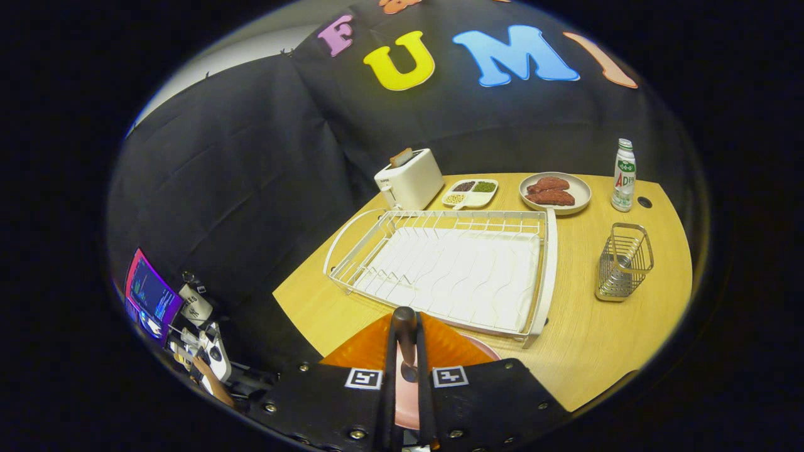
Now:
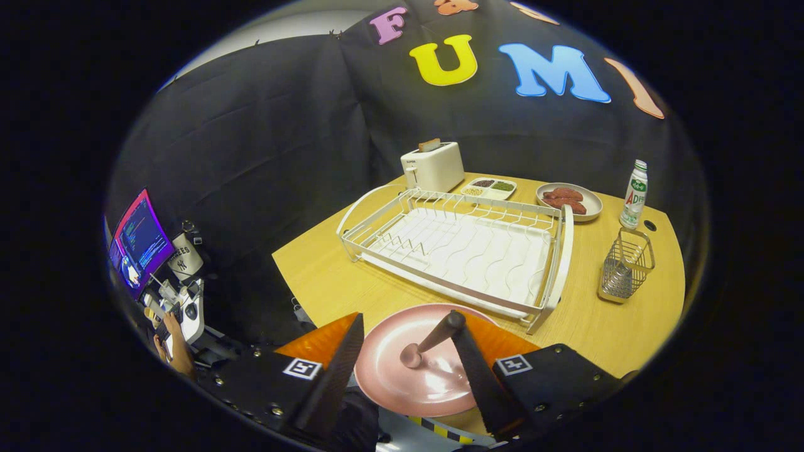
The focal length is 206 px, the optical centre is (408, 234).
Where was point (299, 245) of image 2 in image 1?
[295, 282]
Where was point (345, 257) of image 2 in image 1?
[339, 290]
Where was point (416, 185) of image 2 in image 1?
[396, 203]
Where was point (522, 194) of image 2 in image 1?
[504, 193]
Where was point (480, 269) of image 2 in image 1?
[469, 290]
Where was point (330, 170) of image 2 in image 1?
[311, 195]
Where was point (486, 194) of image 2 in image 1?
[468, 200]
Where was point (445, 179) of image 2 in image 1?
[423, 191]
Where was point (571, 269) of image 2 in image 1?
[564, 275]
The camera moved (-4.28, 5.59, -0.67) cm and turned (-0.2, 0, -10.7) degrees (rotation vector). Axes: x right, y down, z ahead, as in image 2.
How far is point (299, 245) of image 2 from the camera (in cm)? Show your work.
In image 1: (295, 282)
Lens distortion: too large to triangulate
Depth ≈ 56.1 cm
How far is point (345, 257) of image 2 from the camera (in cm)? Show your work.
In image 1: (339, 290)
Lens distortion: too large to triangulate
Depth ≈ 45.6 cm
